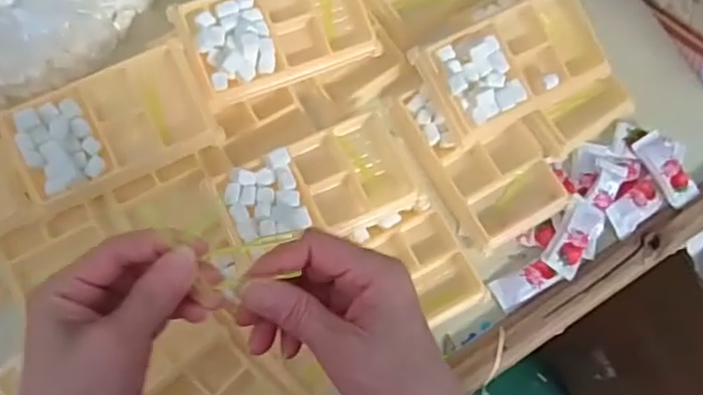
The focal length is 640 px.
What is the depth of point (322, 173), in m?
0.432
